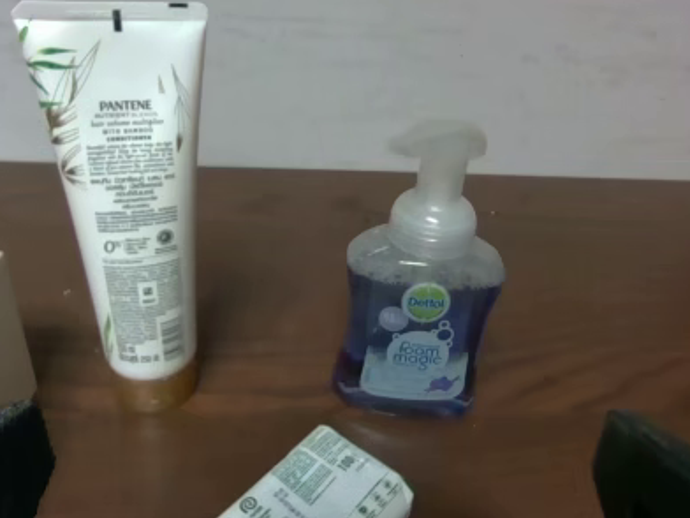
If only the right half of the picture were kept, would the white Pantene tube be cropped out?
Yes

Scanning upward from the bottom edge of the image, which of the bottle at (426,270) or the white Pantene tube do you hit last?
The white Pantene tube

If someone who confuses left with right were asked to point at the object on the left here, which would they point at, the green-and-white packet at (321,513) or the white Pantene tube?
The green-and-white packet

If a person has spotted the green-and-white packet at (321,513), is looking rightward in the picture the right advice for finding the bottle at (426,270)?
Yes

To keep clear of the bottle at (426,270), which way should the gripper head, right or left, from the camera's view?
Left

